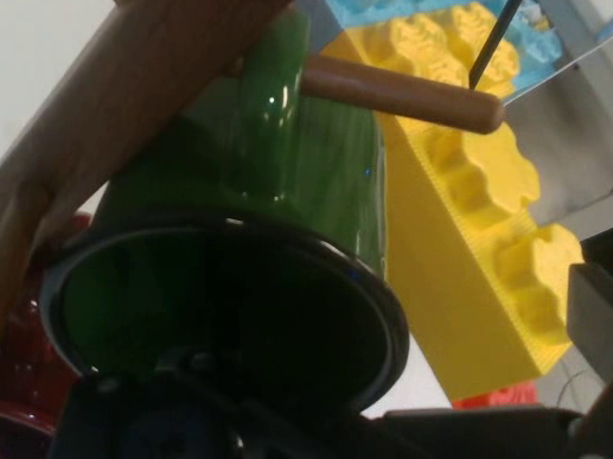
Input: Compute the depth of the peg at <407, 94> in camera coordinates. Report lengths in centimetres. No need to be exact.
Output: The peg at <407, 94> sits 16 centimetres from the camera.
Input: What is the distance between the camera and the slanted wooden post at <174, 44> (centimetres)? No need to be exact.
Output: The slanted wooden post at <174, 44> has a depth from the camera of 15 centimetres.
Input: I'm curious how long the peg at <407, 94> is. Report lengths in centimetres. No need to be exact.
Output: Measured end to end, the peg at <407, 94> is approximately 5 centimetres.
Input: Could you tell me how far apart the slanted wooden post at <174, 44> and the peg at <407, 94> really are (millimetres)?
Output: The actual distance between the slanted wooden post at <174, 44> and the peg at <407, 94> is close to 52 millimetres.
